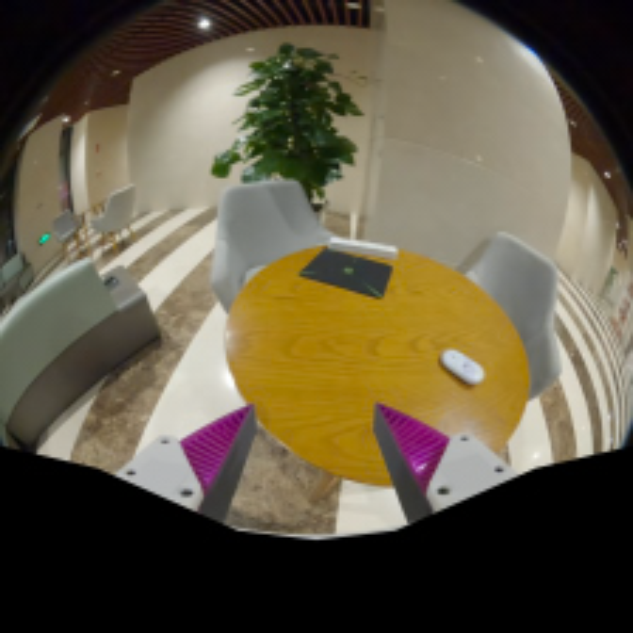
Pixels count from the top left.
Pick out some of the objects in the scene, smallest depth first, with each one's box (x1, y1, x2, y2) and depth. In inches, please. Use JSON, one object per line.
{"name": "black mouse pad", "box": [300, 249, 393, 300], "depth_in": 29.2}
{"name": "white rectangular box", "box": [328, 237, 398, 260], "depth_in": 32.8}
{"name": "gray chair", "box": [212, 181, 333, 314], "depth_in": 50.1}

